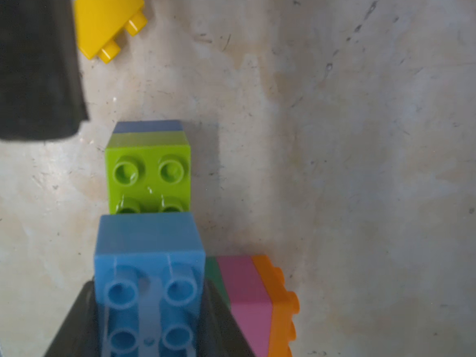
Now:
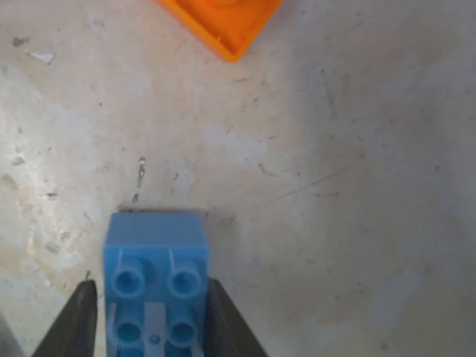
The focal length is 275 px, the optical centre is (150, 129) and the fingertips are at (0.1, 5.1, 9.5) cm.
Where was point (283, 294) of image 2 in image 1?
[424, 146]
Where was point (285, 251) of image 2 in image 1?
[442, 111]
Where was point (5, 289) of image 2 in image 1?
[222, 77]
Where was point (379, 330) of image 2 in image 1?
[474, 196]
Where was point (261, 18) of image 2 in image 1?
out of view
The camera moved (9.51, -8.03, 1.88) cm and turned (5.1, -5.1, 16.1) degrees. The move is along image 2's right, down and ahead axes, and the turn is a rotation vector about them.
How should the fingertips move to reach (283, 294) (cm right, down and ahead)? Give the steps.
Match in image 1: (424, 146)
Lens distortion: small
Corrected for the turn = (424, 146) rotated by (-5.1, 5.1, -16.1) degrees = (473, 85)
Shift in y = 85 - 294 = -209 px
Pixels from centre = 85 - 129 = -44 px
Depth = (focal length * move down - pixels from centre * move ahead) / shift = (275 * (-8.03) - (-44) * 1.88) / (-209) = (-2208.25 - (-82.72)) / (-209) = -2125.53 / (-209) = 10.2 cm
Right of the camera ≈ 4.9 cm
Down from the camera ≈ 5.7 cm
Offset = (right, down, depth) - fingertips = (4.9, 5.7, 10.2) - (0.1, 5.1, 9.5) = (4.8, 0.6, 0.7) cm
Between the fingers? maybe
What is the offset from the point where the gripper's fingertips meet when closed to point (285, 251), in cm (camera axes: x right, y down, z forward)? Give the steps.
Match in image 1: (442, 111)
Lens distortion: small
Corrected for the turn = (442, 111) rotated by (-5.1, 5.1, -16.1) degrees = (479, 44)
Shift in y = 44 - 251 = -207 px
Pixels from centre = 44 - 129 = -85 px
Depth = (focal length * move down - pixels from centre * move ahead) / shift = (275 * (-8.03) - (-85) * 1.88) / (-207) = (-2208.25 - (-159.8)) / (-207) = -2048.45 / (-207) = 9.9 cm
Right of the camera ≈ 4.8 cm
Down from the camera ≈ 4.1 cm
Offset = (right, down, depth) - fingertips = (4.8, 4.1, 9.9) - (0.1, 5.1, 9.5) = (4.7, -1.0, 0.4) cm
Between the fingers? maybe
